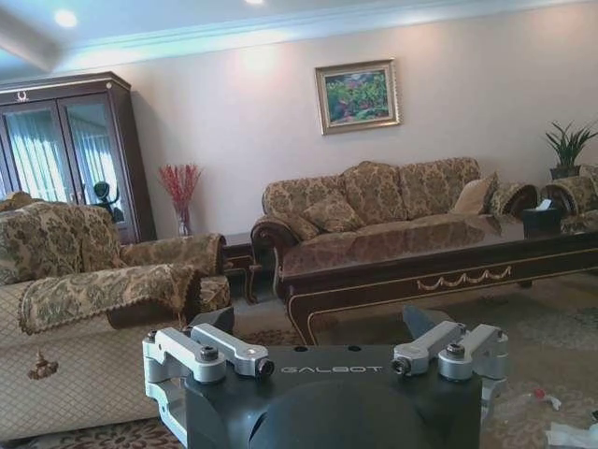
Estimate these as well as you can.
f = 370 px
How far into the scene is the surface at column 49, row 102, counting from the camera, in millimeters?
3086mm
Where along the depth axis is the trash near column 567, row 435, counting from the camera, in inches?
44.9in
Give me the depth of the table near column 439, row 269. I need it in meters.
1.700m
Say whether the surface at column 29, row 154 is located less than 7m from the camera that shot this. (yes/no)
Yes
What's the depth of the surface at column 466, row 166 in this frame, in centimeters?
343.0cm
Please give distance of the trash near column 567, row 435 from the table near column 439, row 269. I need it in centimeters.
74.5cm
